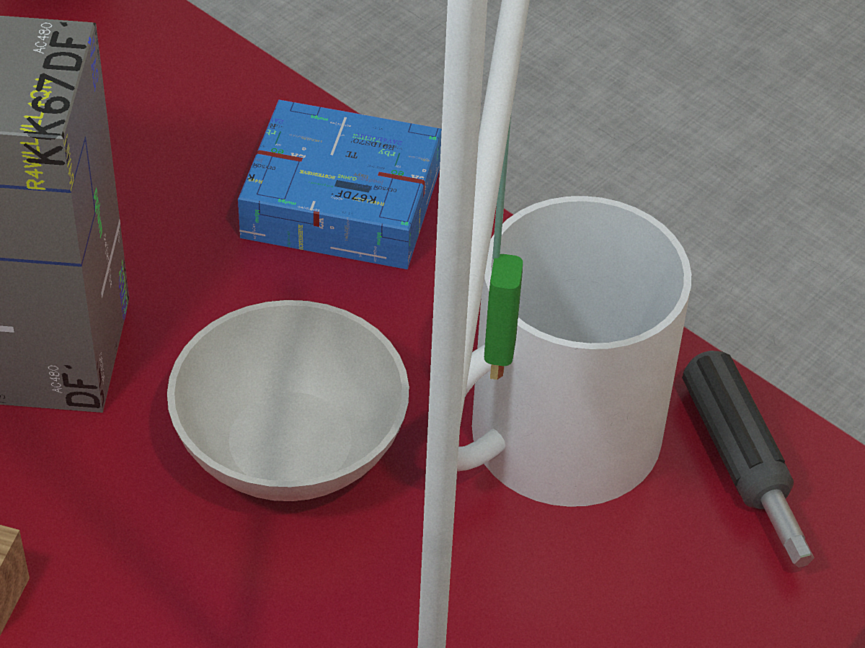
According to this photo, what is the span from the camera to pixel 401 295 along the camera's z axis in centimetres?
94.3

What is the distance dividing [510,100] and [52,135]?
23.2 centimetres

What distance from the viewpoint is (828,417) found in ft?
5.60

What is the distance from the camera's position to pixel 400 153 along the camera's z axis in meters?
0.96

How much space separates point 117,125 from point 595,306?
0.894 ft

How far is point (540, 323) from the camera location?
35.32 inches

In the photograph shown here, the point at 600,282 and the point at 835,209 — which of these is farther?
the point at 835,209

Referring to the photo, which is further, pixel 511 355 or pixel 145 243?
pixel 145 243

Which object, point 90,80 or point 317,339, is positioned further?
point 317,339

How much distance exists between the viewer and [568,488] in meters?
0.86

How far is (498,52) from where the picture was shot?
610 mm

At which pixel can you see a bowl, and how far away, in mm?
(287, 399), 896 mm

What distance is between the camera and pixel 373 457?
834 millimetres

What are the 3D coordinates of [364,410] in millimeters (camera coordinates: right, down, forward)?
(-29, 37, 885)

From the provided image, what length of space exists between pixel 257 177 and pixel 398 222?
0.07 meters

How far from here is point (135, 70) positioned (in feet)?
3.41

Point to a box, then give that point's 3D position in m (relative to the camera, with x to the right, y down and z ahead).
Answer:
(340, 183), at (-0.043, -0.065, 0.951)

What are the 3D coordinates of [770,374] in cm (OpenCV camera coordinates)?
(28.5, 4.3, 173.6)

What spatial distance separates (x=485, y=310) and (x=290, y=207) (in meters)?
0.15
